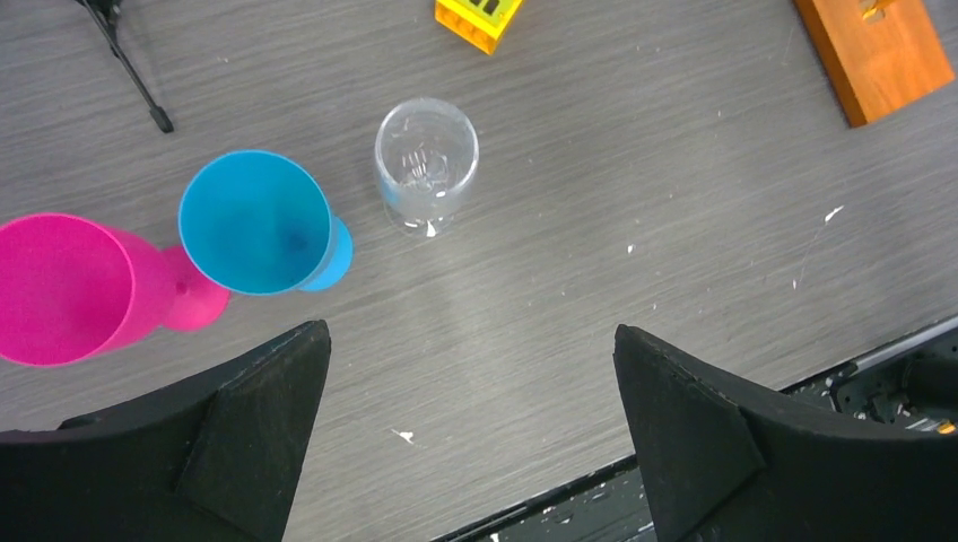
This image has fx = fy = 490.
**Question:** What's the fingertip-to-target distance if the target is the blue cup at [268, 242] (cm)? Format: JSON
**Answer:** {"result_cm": 27.1}

